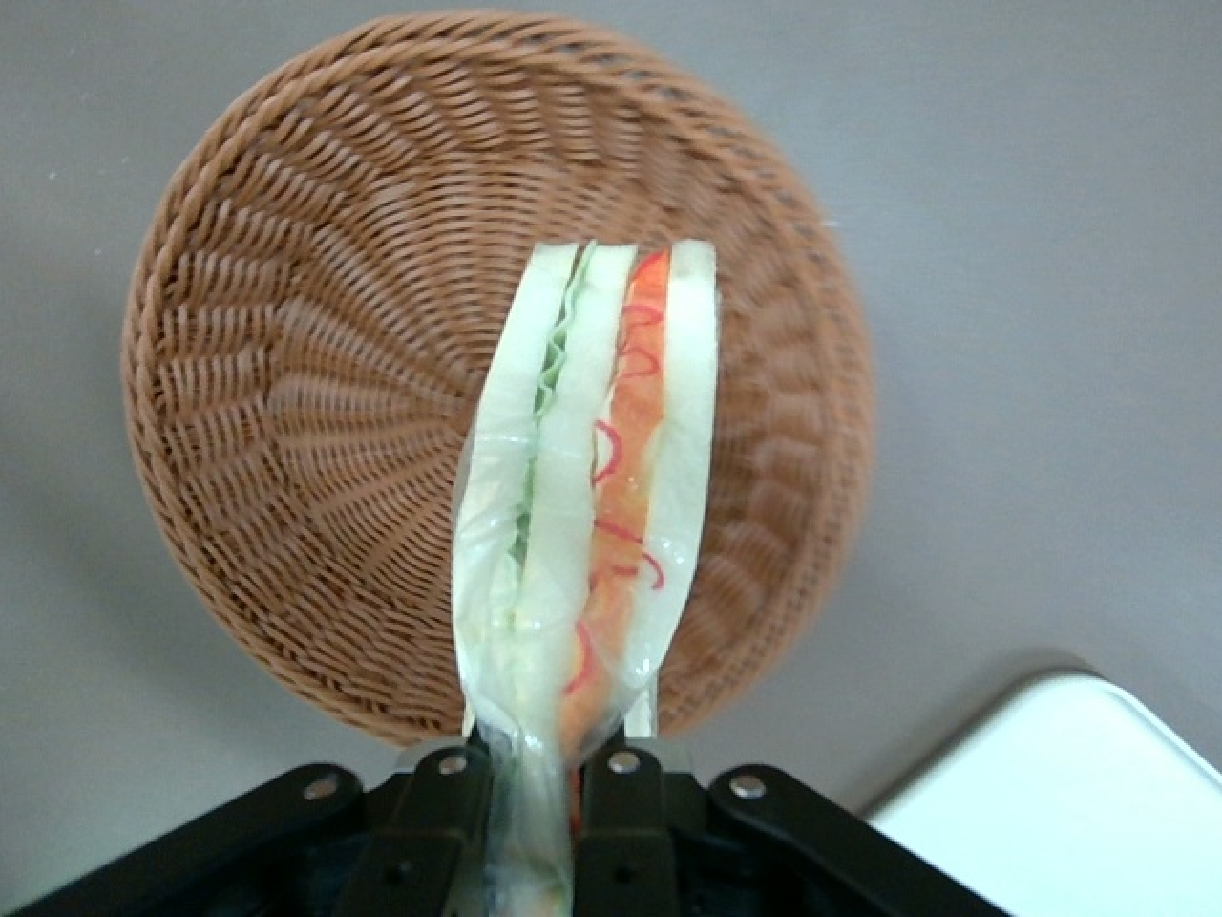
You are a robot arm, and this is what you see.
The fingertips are 18 cm off the work surface.
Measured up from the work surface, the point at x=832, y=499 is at 6 cm.
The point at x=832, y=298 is 6 cm above the work surface.
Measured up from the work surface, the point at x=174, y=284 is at 5 cm.
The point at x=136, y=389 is 5 cm above the work surface.
